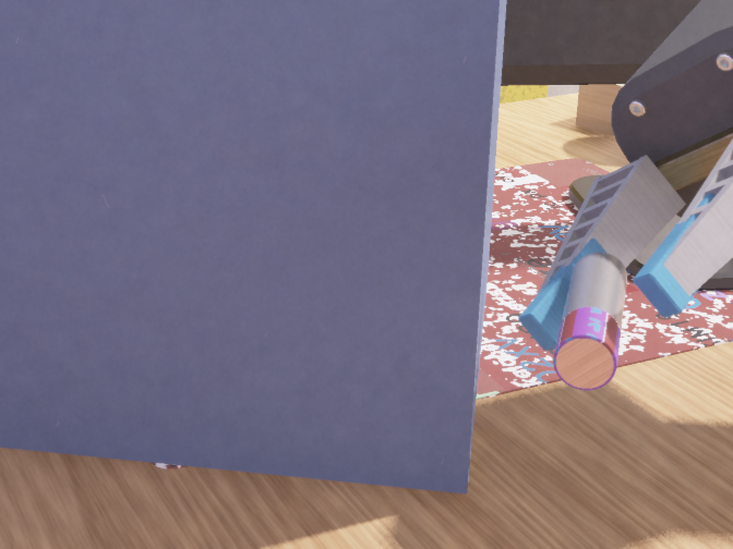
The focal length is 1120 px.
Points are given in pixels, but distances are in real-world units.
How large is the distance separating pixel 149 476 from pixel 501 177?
413mm

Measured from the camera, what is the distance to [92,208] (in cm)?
40.5

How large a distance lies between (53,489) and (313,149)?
0.551 ft

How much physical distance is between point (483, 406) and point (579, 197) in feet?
0.858

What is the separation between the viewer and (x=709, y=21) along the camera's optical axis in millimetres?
319

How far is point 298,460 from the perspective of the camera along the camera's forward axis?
0.436 m

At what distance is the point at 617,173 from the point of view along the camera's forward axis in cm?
33.8

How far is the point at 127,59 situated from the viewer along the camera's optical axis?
381 mm

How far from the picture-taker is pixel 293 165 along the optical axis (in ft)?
1.272

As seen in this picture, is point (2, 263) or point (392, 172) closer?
point (392, 172)

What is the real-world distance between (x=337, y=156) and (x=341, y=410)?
0.100 metres

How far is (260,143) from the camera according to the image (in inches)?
15.20

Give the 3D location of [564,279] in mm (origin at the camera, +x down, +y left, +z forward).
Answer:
(1, -53, 303)

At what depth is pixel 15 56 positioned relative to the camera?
1.265ft

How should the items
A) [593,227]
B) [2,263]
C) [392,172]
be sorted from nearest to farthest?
[593,227] → [392,172] → [2,263]

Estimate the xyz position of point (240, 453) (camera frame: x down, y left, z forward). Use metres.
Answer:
(0.070, 0.049, 0.438)

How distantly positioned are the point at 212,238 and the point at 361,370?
74 mm

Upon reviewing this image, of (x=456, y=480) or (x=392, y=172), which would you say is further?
(x=456, y=480)

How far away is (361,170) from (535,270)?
0.873 feet

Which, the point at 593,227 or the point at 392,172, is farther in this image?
the point at 392,172

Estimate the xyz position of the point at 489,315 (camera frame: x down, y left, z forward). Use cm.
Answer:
(2.1, -6.3, 57.7)

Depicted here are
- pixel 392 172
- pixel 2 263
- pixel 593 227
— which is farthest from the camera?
pixel 2 263

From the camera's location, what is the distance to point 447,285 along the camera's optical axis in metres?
0.398
